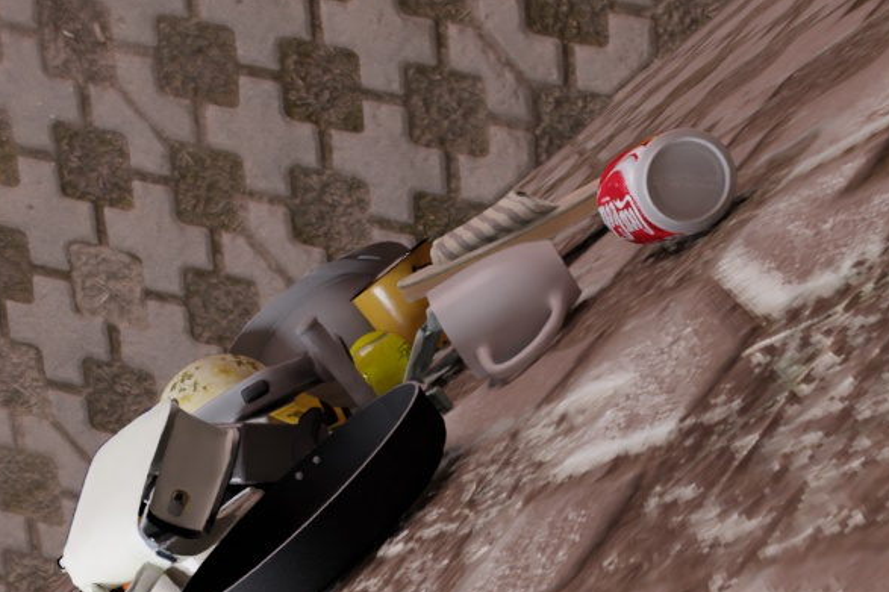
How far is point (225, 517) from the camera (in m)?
1.36
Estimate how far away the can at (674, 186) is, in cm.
87.5
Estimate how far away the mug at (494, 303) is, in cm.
94.2
